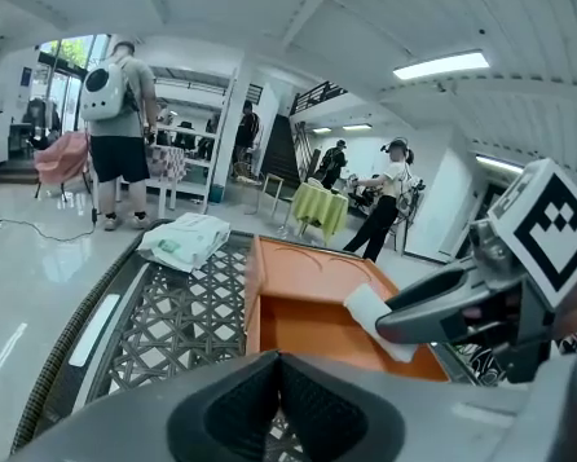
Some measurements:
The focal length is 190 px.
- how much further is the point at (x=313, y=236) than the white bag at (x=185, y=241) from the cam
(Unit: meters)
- Approx. 2.58m.
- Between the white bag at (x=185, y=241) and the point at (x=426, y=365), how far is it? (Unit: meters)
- Approx. 0.39m.
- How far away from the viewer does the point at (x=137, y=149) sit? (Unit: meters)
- Approx. 1.25m.
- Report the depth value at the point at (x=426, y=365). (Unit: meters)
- Approx. 0.20m.
